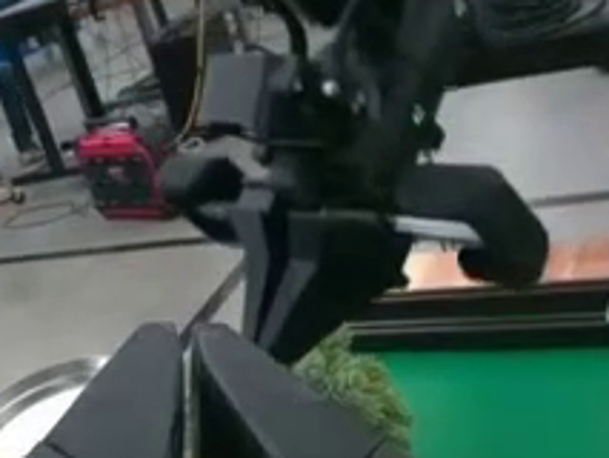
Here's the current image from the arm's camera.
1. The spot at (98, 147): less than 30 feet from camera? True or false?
true
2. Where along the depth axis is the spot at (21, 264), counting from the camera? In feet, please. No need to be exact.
13
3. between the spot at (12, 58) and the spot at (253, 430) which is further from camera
spot at (12, 58)
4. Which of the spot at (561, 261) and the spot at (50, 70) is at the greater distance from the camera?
spot at (50, 70)
